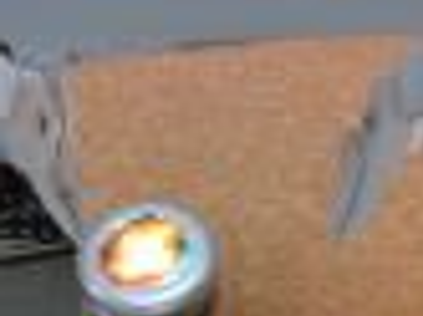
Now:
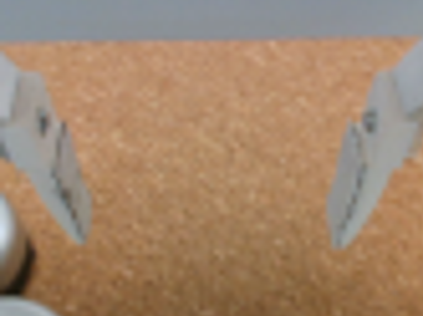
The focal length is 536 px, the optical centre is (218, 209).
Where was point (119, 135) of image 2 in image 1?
[309, 198]
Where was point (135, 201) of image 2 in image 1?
[315, 265]
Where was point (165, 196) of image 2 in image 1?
[346, 268]
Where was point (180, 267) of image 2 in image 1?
out of view
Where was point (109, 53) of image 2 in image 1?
[311, 120]
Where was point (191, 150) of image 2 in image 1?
[378, 229]
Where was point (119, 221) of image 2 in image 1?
[297, 282]
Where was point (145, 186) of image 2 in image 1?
[327, 253]
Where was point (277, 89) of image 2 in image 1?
out of view
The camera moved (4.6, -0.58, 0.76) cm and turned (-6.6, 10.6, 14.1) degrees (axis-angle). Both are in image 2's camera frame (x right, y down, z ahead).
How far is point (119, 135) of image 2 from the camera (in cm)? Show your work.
In image 1: (309, 198)
Lens distortion: small
Corrected for the turn = (309, 198) rotated by (6.6, -10.6, -14.1) degrees = (197, 127)
Parallax in x = 197 - 119 = 78 px
Pixels from centre = 197 - 218 = -21 px
Depth = (focal length * move right - pixels from centre * move ahead) / parallax = (536 * 4.6 - (-21) * 0.76) / 78 = (2465.6 - (-15.96)) / 78 = 2481.56 / 78 = 31.8 cm
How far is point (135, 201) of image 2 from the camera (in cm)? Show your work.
In image 1: (315, 265)
Lens distortion: small
Corrected for the turn = (315, 265) rotated by (6.6, -10.6, -14.1) degrees = (218, 190)
Parallax in x = 218 - 135 = 83 px
Pixels from centre = 218 - 218 = 0 px
Depth = (focal length * move right - pixels from centre * move ahead) / parallax = (536 * 4.6 - 0 * 0.76) / 83 = (2465.6 - 0) / 83 = 2465.6 / 83 = 29.7 cm
